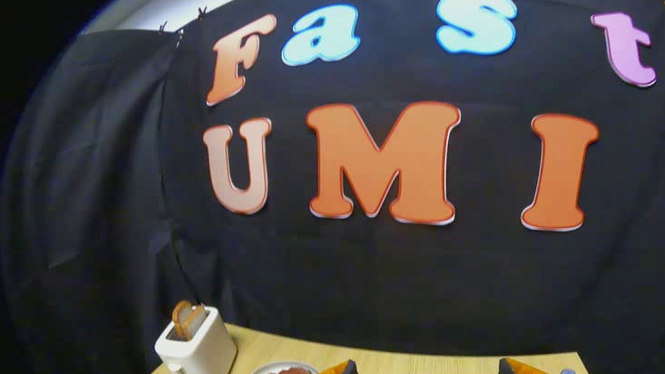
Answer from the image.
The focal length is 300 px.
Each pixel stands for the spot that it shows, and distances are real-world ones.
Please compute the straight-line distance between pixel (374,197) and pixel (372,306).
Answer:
32.0 centimeters
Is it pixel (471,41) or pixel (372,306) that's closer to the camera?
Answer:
pixel (471,41)
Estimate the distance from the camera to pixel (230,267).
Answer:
93.6 centimeters
